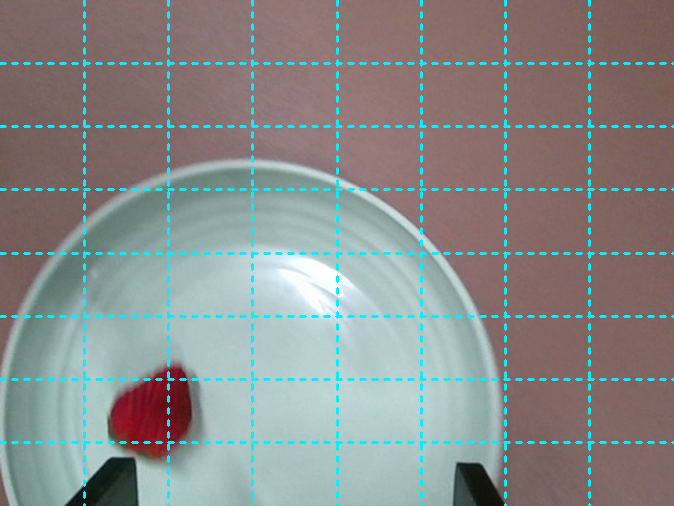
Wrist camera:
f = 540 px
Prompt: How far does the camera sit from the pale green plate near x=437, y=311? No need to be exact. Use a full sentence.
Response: From the look of it, the pale green plate near x=437, y=311 is 214mm from the camera.

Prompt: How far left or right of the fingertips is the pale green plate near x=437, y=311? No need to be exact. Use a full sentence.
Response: Measured sideways from the fingers, the position of the pale green plate near x=437, y=311 is 53mm right.

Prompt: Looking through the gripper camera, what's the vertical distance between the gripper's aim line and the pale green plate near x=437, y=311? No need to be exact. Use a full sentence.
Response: The end-effector-frame vertical offset from the gripper line to the pale green plate near x=437, y=311 comes out to 49mm up.

